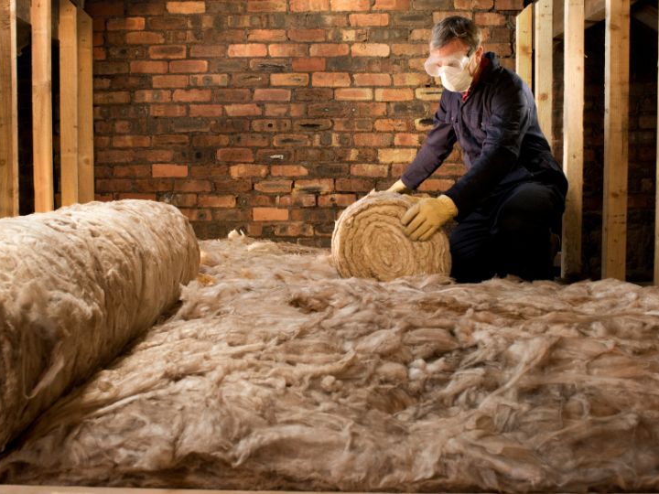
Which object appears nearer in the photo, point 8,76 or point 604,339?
point 604,339

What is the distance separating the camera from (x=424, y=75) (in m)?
4.53

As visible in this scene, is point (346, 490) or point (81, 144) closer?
point (346, 490)

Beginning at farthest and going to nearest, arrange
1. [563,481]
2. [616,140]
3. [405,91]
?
[405,91], [616,140], [563,481]

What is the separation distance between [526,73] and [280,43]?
1564mm

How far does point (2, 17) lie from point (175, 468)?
2.53 meters

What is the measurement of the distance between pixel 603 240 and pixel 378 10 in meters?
2.31

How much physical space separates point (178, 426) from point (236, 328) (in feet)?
1.89

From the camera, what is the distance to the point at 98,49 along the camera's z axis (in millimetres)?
4585

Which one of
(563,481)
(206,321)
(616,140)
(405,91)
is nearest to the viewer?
(563,481)

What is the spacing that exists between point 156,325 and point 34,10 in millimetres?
2150

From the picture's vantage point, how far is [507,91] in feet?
9.30

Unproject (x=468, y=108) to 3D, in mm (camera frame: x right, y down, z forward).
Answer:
(590, -591, 3003)

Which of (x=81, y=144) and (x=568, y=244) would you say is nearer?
(x=568, y=244)

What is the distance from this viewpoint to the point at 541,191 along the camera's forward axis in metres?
2.81

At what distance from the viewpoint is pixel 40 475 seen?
43.9 inches

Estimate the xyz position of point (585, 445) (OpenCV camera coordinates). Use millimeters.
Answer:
(423, 328, 1173)

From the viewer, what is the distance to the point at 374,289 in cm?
223

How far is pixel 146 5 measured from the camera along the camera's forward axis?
15.0 feet

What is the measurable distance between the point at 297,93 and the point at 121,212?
284 centimetres

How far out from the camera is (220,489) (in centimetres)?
108

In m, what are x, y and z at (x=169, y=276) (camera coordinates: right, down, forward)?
(-0.46, 0.09, 2.01)

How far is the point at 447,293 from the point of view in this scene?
2120mm
